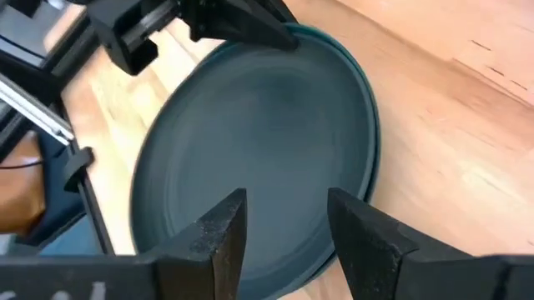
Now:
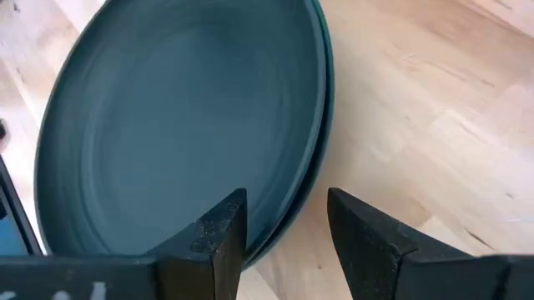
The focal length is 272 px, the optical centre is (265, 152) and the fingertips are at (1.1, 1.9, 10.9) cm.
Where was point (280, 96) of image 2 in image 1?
[336, 149]
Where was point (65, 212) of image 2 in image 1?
[153, 230]
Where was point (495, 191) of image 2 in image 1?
[517, 238]
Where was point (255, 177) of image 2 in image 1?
[309, 218]
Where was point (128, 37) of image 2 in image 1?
[209, 97]
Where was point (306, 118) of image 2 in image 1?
[358, 168]
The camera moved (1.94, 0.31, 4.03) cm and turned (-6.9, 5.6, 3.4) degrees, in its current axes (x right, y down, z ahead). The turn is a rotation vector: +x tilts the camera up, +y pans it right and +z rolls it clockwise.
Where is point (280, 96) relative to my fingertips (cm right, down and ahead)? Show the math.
In image 1: (336, 149)
Lens distortion: small
With the camera's turn undone = (336, 149) rotated by (6.9, -5.6, -3.4) degrees = (307, 113)
Parallax in x = 307 - 280 = 27 px
Pixels from centre = 307 - 265 = 42 px
Depth = (focal length * move right - pixels from centre * move ahead) / parallax = (272 * 1.94 - 42 * 4.03) / 27 = (527.68 - 169.26) / 27 = 358.42 / 27 = 13.3 cm
Right of the camera = (x - centre x) * depth / focal length = (280 - 265) * 13.3 / 272 = 0.7 cm
Down from the camera = (y - centre y) * depth / focal length = (96 - 152) * 13.3 / 272 = -2.7 cm
From the fingertips = (right, down, depth) - fingertips = (0.7, -2.7, 13.3) - (1.1, 1.9, 10.9) = (-0.4, -4.6, 2.4) cm
Between the fingers? no
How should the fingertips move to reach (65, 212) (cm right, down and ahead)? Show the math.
In image 1: (153, 230)
Lens distortion: small
With the camera's turn undone = (153, 230) rotated by (6.9, -5.6, -3.4) degrees = (128, 206)
Parallax in x = 128 - 65 = 63 px
Pixels from centre = 128 - 265 = -137 px
Depth = (focal length * move right - pixels from centre * move ahead) / parallax = (272 * 1.94 - (-137) * 4.03) / 63 = (527.68 - (-552.11)) / 63 = 1079.79 / 63 = 17.1 cm
Right of the camera = (x - centre x) * depth / focal length = (65 - 265) * 17.1 / 272 = -12.6 cm
Down from the camera = (y - centre y) * depth / focal length = (212 - 152) * 17.1 / 272 = 3.8 cm
From the fingertips = (right, down, depth) - fingertips = (-12.6, 3.8, 17.1) - (1.1, 1.9, 10.9) = (-13.7, 1.9, 6.2) cm
Between the fingers? no
